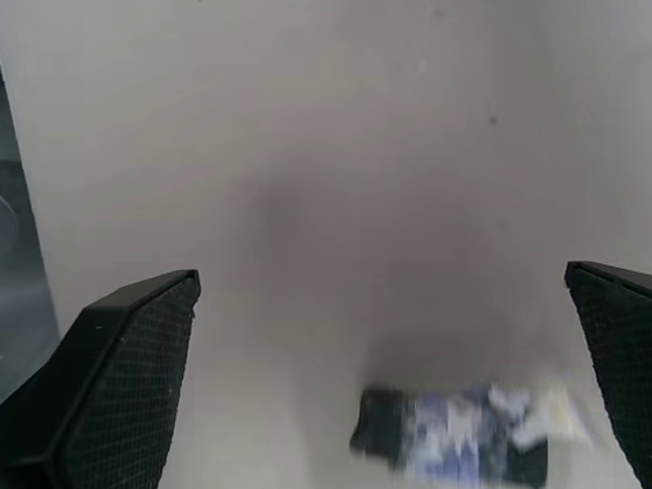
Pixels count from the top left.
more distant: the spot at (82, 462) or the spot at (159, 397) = the spot at (159, 397)
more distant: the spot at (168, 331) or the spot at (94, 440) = the spot at (168, 331)
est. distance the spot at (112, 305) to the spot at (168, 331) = 12mm
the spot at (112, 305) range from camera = 79mm
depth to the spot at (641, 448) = 79mm
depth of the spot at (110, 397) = 66mm
